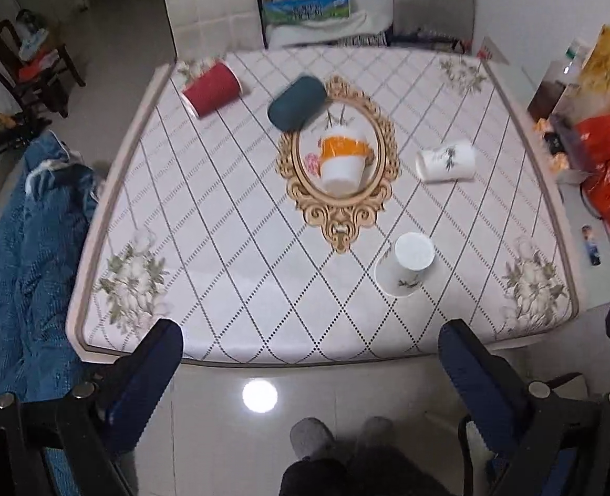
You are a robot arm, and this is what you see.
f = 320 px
- the spot at (536, 21) vs the spot at (113, 355) nearer camera: The spot at (113, 355).
- the table located at (255, 334) range from camera: 43.6 cm.
- the spot at (189, 446) z distance from camera: 99.4 cm.
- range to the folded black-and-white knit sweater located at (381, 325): No folded black-and-white knit sweater visible.
